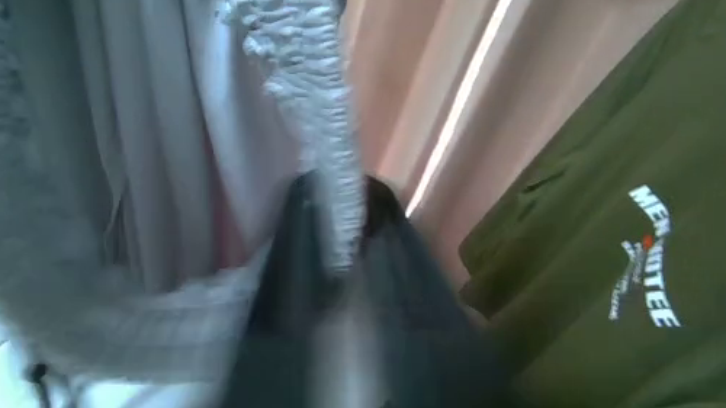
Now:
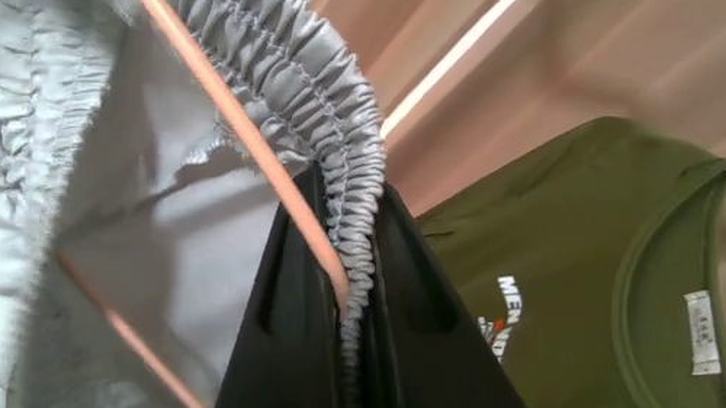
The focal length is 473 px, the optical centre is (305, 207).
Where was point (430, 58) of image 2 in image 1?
[485, 12]
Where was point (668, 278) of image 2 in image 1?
out of view
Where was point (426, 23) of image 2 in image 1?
out of view
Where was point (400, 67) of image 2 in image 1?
[457, 33]
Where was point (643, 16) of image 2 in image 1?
out of view
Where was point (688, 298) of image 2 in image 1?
out of view
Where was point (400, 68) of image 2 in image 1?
[457, 34]
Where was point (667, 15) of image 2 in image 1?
out of view
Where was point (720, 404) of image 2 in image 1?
out of view
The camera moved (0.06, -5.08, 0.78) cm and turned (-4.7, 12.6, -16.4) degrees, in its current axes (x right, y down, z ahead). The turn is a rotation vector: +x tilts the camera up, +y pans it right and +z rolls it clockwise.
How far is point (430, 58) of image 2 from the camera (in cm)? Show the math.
In image 1: (485, 12)
Lens distortion: small
With the camera's turn undone = (485, 12) rotated by (4.7, -12.6, 16.4) degrees = (429, 24)
Parallax in y = 24 − 58 = -34 px
Pixels from centre = 24 − 207 = -183 px
Depth = (focal length × move down − pixels from centre × move ahead) ÷ parallax = (473 × (-5.08) − (-183) × 0.78) ÷ (-34) = (-2402.84 − (-142.74)) ÷ (-34) = -2260.1 ÷ (-34) = 66.5 cm
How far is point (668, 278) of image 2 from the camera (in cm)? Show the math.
In image 1: out of view, so can't triangulate
Depth by eye ≈ 33.6 cm
